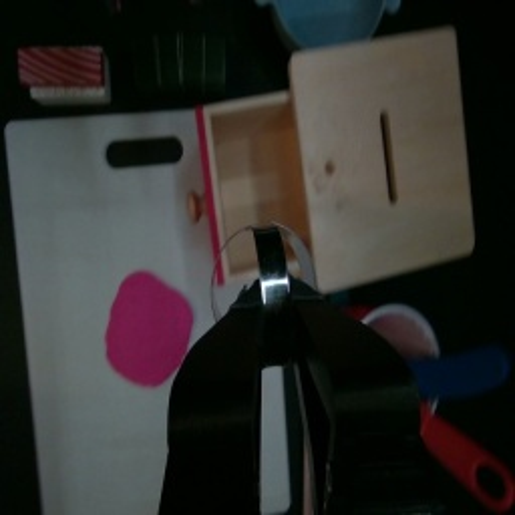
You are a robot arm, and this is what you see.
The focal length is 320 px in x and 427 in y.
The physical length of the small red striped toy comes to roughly eight centimetres.
